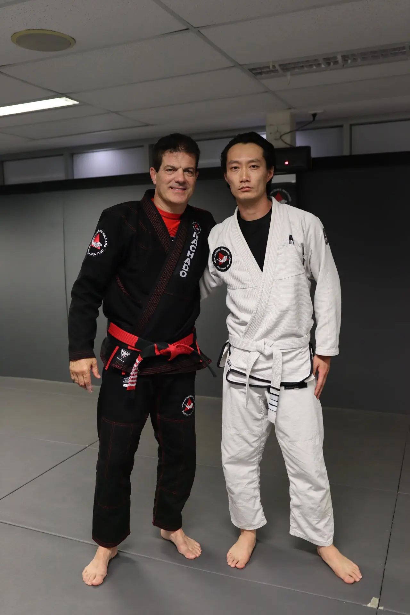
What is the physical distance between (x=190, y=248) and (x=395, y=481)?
5.56ft

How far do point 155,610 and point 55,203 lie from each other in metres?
3.70

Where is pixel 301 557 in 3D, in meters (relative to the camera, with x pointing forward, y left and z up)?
(2.06, -0.38, -0.97)

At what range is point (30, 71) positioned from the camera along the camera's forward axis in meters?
2.69

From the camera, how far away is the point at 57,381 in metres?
4.88

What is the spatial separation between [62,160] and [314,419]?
381 centimetres

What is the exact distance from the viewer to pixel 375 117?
3740mm

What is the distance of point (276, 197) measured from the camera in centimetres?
380

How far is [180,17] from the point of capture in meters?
2.08

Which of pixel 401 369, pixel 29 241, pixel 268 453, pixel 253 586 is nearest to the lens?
pixel 253 586

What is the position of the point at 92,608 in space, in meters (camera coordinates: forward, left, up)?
(1.78, 0.38, -1.01)

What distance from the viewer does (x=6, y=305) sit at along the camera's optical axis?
5016mm

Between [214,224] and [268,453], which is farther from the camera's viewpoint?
[268,453]

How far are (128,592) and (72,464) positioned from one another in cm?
122

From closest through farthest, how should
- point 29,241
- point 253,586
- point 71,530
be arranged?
point 253,586
point 71,530
point 29,241

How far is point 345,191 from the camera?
3775mm

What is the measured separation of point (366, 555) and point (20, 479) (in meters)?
1.78

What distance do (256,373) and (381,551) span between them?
0.89 meters

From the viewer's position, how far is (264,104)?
11.2ft

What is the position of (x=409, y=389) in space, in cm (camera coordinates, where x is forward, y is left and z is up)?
(377, -146, -58)

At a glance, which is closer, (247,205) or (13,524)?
(247,205)

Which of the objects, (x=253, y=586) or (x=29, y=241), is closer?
(x=253, y=586)

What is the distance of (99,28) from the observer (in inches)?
85.1
